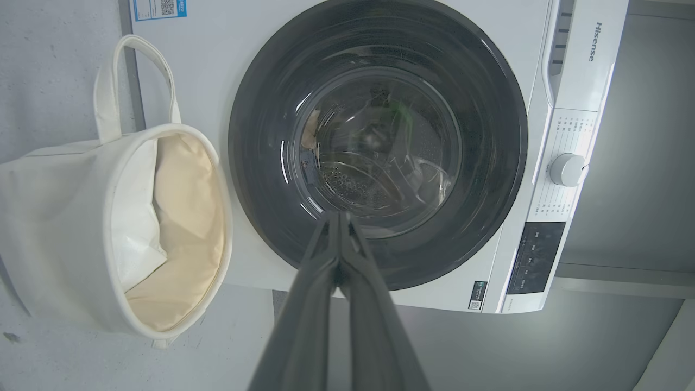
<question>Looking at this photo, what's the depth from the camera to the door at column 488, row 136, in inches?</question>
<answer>About 15.4 inches</answer>
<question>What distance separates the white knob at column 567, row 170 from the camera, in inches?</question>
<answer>About 15.9 inches</answer>
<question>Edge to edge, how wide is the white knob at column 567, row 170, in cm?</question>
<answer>About 4.8 centimeters</answer>
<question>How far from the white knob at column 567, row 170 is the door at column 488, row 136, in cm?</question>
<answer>About 14.2 centimeters</answer>
